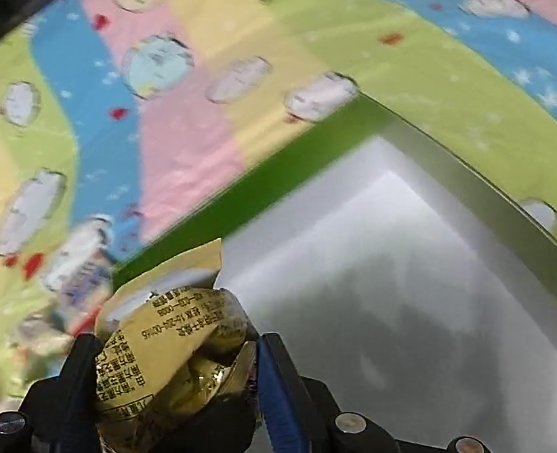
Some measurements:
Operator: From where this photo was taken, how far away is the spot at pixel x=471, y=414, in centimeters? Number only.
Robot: 17.4
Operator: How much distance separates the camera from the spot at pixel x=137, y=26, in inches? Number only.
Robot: 21.7
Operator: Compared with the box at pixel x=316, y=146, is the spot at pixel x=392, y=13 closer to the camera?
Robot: No.
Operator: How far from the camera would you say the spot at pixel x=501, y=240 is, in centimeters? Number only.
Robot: 17.6
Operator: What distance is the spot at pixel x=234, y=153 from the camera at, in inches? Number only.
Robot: 15.3
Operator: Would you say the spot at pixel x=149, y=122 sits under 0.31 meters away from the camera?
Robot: No.
